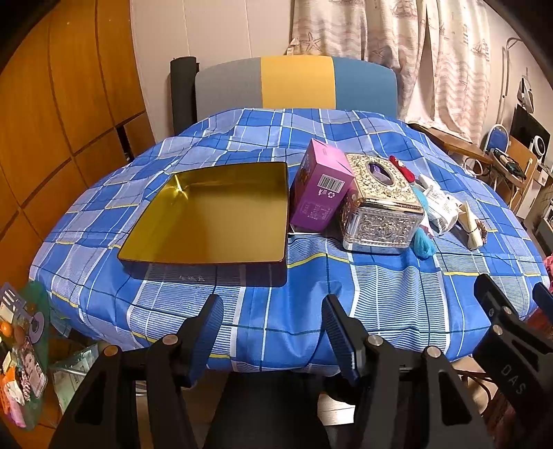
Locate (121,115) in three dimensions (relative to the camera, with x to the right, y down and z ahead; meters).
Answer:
(-0.938, -0.784, 0.905)

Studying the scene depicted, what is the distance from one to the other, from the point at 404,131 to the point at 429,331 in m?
0.807

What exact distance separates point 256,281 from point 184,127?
1236mm

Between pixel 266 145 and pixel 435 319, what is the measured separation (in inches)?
27.36

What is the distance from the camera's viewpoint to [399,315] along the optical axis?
0.764 ft

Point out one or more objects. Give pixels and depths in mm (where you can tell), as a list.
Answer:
- white packet (441,207): 342 mm
- cream roll (472,228)
- ornate metal tissue box (380,207): 258 mm
- pink cloth (425,223)
- pink box (320,188): 289 mm
- chair (297,83): 867 mm

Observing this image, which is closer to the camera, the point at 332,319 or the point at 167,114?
the point at 332,319

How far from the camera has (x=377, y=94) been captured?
33.23 inches

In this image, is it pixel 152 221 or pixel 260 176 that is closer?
pixel 152 221

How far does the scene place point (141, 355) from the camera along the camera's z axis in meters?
0.066

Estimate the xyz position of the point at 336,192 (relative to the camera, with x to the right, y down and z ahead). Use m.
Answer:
(0.093, -0.070, 0.290)

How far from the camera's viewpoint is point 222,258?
1.089 ft

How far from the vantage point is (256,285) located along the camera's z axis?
0.291 m

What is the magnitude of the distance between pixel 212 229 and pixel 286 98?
909 millimetres

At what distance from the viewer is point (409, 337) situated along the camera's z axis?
0.216 m

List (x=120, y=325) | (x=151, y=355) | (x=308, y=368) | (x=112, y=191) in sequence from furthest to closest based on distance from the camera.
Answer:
(x=112, y=191)
(x=120, y=325)
(x=308, y=368)
(x=151, y=355)

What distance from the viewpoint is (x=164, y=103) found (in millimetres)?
1145

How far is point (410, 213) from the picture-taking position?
25.5 cm
